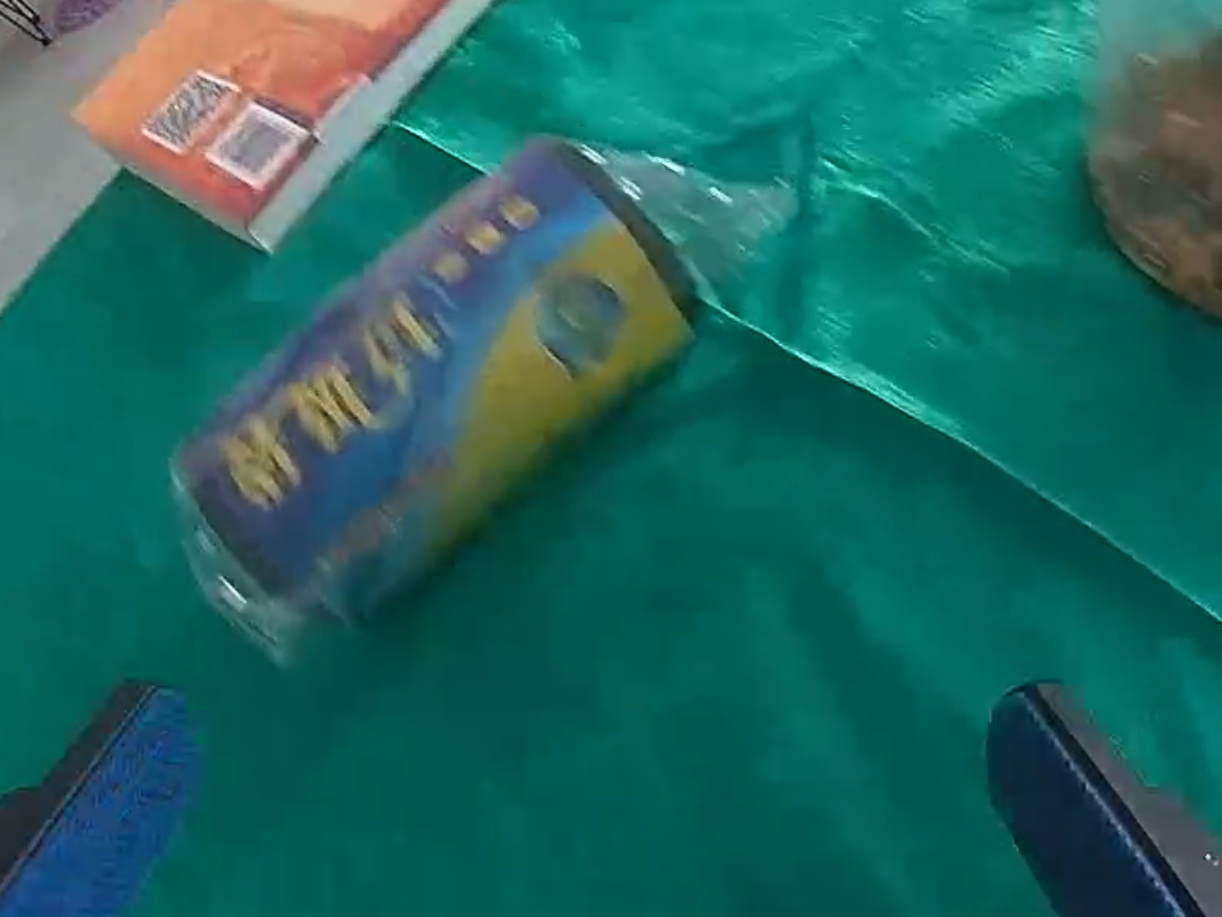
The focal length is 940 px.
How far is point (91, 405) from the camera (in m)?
0.298
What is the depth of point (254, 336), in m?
0.278
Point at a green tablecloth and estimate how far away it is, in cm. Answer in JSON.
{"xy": [728, 894], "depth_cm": 16.2}
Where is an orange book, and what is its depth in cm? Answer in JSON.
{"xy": [364, 12], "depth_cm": 30.2}
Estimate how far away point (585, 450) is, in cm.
21.7
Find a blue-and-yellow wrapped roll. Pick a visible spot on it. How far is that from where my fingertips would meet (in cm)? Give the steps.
Where the fingertips would meet: at (588, 662), depth ≈ 13.1 cm
Blue-and-yellow wrapped roll: at (440, 408), depth ≈ 17.7 cm
Forward = object depth - fingertip depth = 17.7 - 13.1 = 4.6 cm
Right of the fingertips ≈ -2.8 cm
Down from the fingertips ≈ -3.7 cm
Straight-line distance = √(forward² + right² + down²) = √(4.6² + (-2.8)² + (-3.7)²) = 6.5 cm
